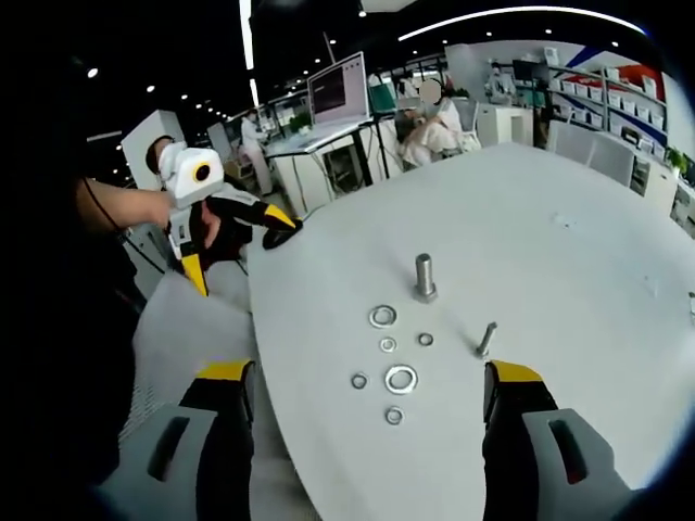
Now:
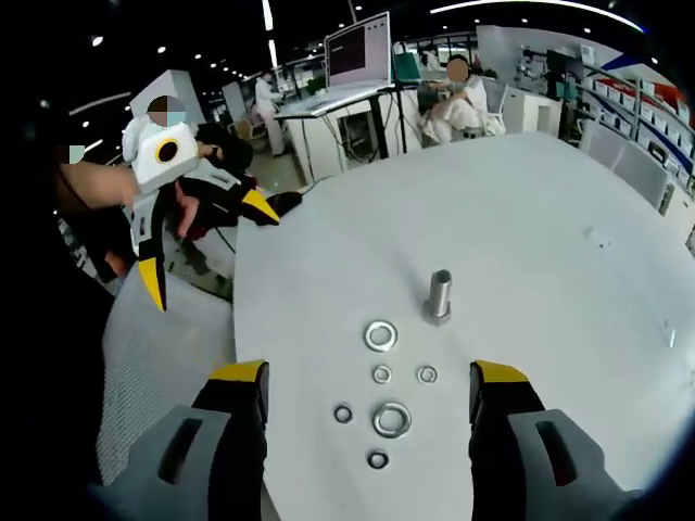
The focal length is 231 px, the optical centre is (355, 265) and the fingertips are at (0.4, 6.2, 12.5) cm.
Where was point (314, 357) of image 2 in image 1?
[329, 340]
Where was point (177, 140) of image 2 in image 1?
[209, 164]
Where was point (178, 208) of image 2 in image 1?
[204, 225]
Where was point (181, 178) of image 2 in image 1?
[209, 198]
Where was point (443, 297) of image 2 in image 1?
[427, 275]
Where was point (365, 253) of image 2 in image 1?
[362, 257]
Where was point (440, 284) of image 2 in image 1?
[422, 263]
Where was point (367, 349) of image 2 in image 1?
[373, 327]
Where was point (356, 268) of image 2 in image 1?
[356, 269]
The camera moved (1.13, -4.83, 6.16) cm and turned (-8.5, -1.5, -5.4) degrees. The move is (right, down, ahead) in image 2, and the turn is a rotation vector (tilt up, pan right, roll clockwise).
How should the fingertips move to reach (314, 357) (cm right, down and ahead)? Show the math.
Same point in image 1: (329, 340)
Lens distortion: small
Without the rotation = (329, 340) rotated by (8.5, 1.5, 5.4) degrees = (331, 301)
Parallax in y = 301 − 357 = -56 px
Pixels from centre = 301 − 265 = 36 px
Depth = (focal length × move down − pixels from centre × move ahead) ÷ parallax = (231 × (-4.83) − 36 × 6.16) ÷ (-56) = (-1115.73 − 221.76) ÷ (-56) = -1337.49 ÷ (-56) = 23.9 cm
Right of the camera ≈ -4.5 cm
Down from the camera ≈ 10.3 cm
Offset = (right, down, depth) − fingertips = (-4.5, 10.3, 23.9) − (0.4, 6.2, 12.5) = (-4.9, 4.1, 11.4) cm
Between the fingers? no
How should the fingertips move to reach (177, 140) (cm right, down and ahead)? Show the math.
Same point in image 1: (209, 164)
Lens distortion: too large to triangulate
Depth by eye ≈ 14.5 cm
Right of the camera ≈ -16.8 cm
Down from the camera ≈ -11.8 cm
Offset = (right, down, depth) − fingertips = (-16.8, -11.8, 14.5) − (0.4, 6.2, 12.5) = (-17.2, -18.0, 2.0) cm
Between the fingers? no
